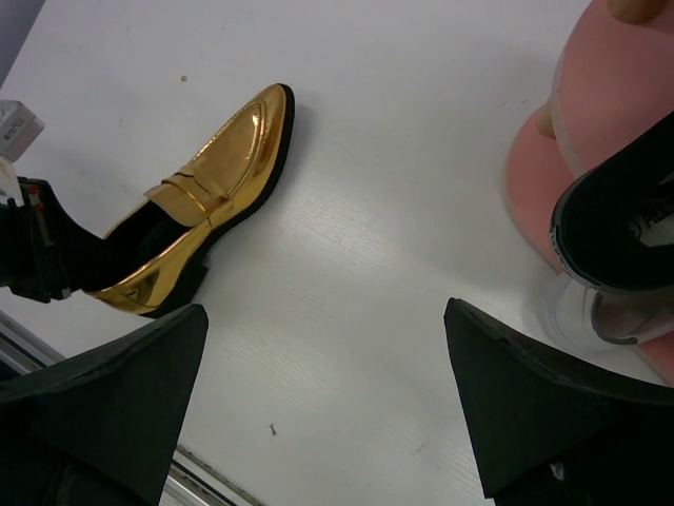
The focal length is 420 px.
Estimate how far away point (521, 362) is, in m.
0.088
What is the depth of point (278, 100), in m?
0.428
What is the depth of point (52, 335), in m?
0.517
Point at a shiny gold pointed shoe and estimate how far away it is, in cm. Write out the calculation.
Location: (166, 236)
Edges: (118, 308), (285, 86)
Apparent span = √((285 − 118)² + (308 − 86)²) = 278 px
Physical span ≈ 28.0 cm
Distance = focal length × physical span ÷ apparent span = 420 × 28.0 ÷ 278 = 42.3 cm
